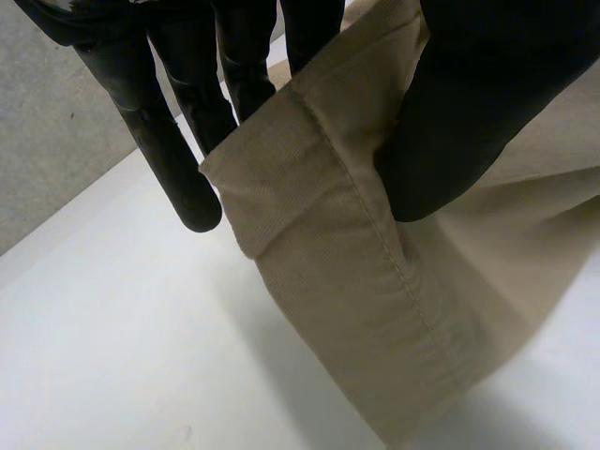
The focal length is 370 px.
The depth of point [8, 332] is 379 millimetres.
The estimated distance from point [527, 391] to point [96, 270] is 385 millimetres.
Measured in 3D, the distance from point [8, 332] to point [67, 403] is 190 millimetres.
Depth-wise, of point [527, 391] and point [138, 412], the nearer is point [527, 391].
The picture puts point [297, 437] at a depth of 162 millimetres.
